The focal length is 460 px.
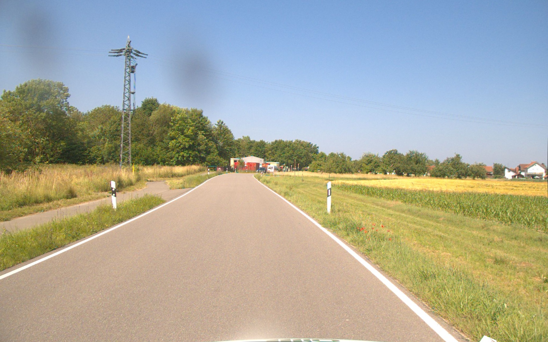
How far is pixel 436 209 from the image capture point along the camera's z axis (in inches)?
1038

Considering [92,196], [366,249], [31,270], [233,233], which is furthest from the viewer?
[92,196]

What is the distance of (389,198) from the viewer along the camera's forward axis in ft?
118

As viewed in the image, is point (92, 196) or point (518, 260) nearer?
point (518, 260)

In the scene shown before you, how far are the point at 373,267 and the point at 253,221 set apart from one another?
21.9 feet

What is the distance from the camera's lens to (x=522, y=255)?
12786 mm

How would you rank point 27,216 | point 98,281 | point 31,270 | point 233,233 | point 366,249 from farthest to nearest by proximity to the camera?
point 27,216 → point 233,233 → point 366,249 → point 31,270 → point 98,281

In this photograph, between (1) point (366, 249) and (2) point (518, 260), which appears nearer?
(1) point (366, 249)

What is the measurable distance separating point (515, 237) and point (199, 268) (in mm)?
13484

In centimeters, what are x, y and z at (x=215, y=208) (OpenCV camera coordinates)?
(-242, 147, 1752)

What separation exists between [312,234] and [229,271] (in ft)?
14.5

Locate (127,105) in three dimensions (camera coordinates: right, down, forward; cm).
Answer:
(-1566, -625, 4788)

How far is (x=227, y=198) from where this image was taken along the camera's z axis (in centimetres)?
2377

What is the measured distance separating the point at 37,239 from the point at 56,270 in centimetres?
249

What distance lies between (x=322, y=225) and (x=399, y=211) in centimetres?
1558

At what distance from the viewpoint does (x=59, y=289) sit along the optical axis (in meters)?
5.90

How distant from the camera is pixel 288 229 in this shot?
11857mm

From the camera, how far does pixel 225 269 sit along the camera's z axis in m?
7.07

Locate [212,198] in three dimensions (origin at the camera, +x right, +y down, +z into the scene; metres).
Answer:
(-3.38, 1.48, 23.64)

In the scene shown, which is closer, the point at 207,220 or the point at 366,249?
the point at 366,249

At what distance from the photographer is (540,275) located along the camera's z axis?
10029 mm

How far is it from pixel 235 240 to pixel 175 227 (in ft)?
9.30

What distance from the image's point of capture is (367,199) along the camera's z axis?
36205 millimetres
